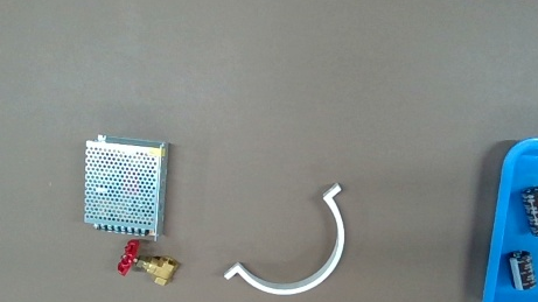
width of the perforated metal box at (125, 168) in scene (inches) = 4.1
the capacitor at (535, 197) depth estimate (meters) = 0.579
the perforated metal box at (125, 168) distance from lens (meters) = 0.587
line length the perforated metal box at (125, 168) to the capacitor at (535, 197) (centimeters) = 53.1
